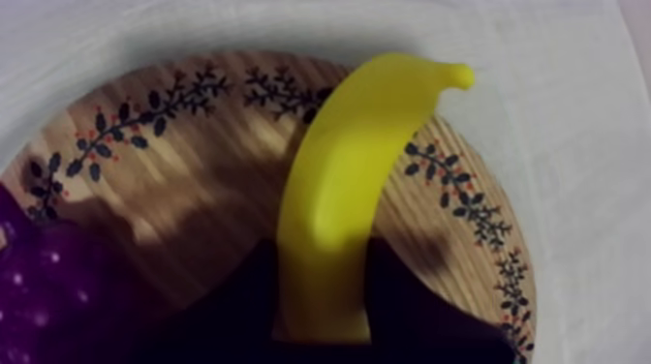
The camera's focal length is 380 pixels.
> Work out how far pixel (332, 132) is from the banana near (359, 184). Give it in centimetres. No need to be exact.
Roughly 2 cm in a straight line.
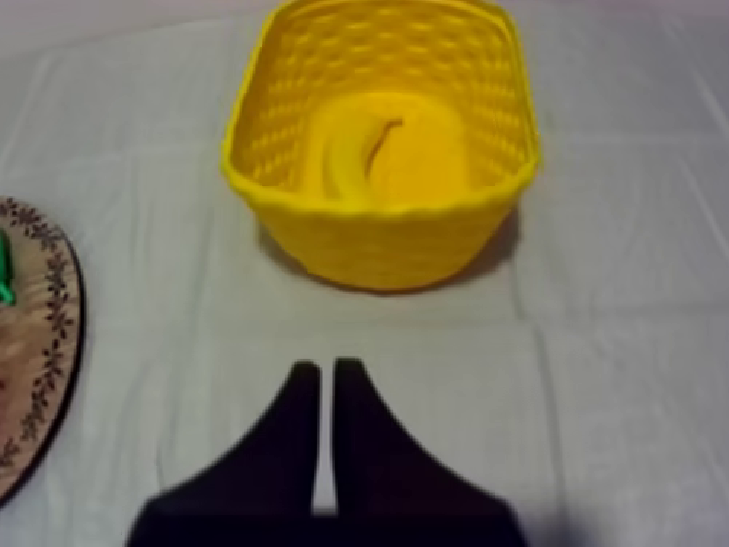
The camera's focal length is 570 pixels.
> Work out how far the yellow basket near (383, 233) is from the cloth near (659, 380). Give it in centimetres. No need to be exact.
Roughly 21 cm in a straight line.
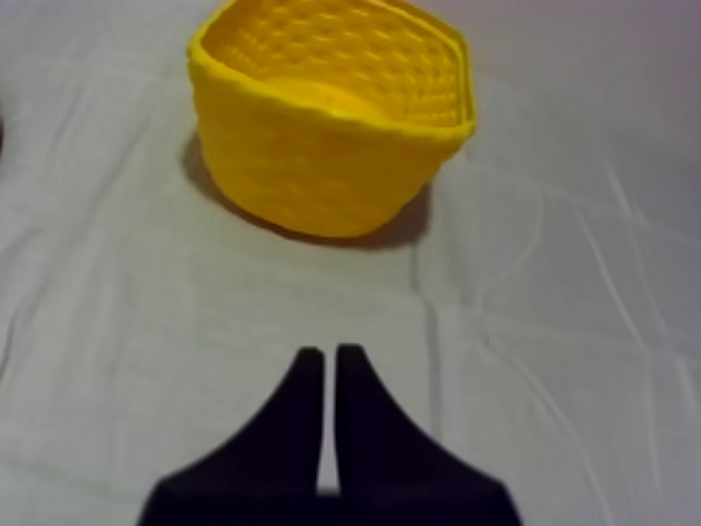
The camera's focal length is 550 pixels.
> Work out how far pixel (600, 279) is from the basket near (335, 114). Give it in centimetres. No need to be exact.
Roughly 28 cm in a straight line.
